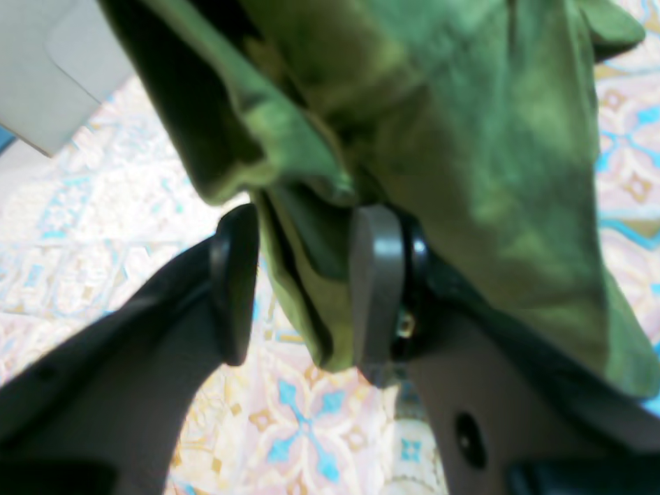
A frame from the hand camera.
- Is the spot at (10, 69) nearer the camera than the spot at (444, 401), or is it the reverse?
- The spot at (444, 401)
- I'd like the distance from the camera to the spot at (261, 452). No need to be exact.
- About 230 millimetres
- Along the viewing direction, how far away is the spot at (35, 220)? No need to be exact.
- About 482 millimetres
